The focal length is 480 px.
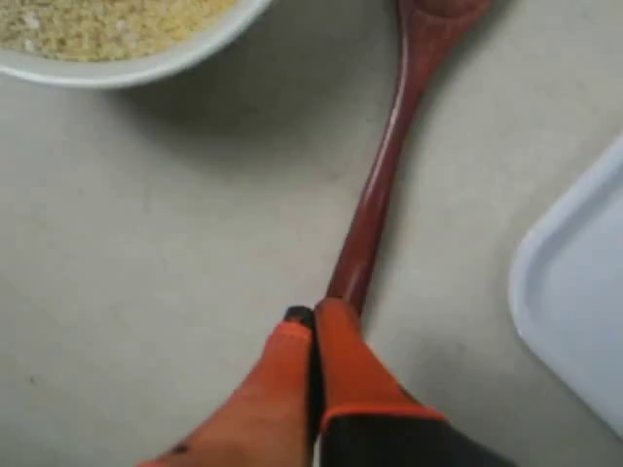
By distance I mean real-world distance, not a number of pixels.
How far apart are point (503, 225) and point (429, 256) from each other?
0.096 feet

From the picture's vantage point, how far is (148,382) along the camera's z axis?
192mm

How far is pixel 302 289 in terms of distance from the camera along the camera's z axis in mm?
185

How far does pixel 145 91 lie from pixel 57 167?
4.4 centimetres

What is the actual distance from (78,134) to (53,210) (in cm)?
3.1

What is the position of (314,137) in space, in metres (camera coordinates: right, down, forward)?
(0.002, -0.028, 0.177)

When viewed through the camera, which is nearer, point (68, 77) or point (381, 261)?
point (68, 77)

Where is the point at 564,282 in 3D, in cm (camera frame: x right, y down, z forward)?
(9.5, 2.6, 18.0)

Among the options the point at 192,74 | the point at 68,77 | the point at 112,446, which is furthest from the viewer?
the point at 112,446

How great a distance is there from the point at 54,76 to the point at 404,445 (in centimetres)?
11.8

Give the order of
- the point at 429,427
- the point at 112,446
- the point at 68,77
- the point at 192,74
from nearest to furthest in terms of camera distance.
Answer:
1. the point at 429,427
2. the point at 68,77
3. the point at 192,74
4. the point at 112,446

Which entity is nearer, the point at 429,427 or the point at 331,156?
the point at 429,427

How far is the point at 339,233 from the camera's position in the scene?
0.182 meters

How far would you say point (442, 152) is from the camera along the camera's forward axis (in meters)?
0.177

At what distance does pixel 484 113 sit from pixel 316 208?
70 millimetres

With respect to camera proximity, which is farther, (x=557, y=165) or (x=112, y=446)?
(x=112, y=446)

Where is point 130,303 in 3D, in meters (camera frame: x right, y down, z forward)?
(-0.070, 0.035, 0.188)

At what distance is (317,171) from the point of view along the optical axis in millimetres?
179

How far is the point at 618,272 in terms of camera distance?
0.591ft

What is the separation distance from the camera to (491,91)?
0.569 feet

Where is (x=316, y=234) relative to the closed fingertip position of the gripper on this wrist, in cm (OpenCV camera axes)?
(0.1, -2.6, 6.2)

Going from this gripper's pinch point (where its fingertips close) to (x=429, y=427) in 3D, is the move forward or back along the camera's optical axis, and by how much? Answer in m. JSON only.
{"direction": "back", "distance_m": 0.054}

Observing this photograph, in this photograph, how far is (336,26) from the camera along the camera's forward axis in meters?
0.172

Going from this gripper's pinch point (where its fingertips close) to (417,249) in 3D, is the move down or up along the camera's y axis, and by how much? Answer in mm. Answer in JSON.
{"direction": "up", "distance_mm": 20}

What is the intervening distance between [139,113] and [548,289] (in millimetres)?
165

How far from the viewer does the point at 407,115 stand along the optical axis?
167 mm

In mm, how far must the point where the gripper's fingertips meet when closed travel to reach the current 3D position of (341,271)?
62
